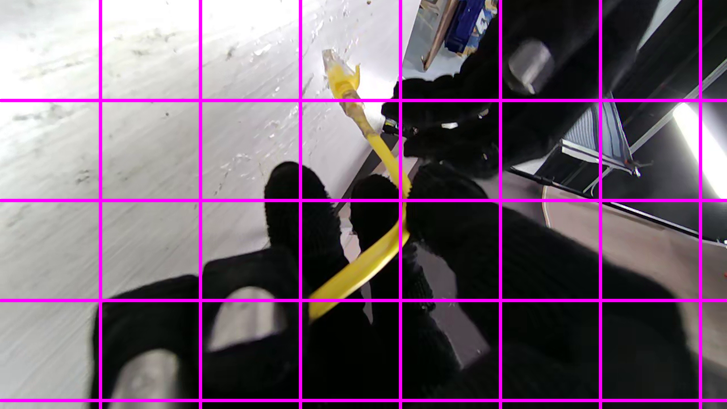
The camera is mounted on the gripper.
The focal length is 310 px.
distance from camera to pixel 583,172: 425.2 cm
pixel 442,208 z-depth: 8.1 cm
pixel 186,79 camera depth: 17.0 cm
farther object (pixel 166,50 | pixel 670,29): pixel 670,29
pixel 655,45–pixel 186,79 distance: 494.8 cm
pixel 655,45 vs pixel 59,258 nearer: pixel 59,258
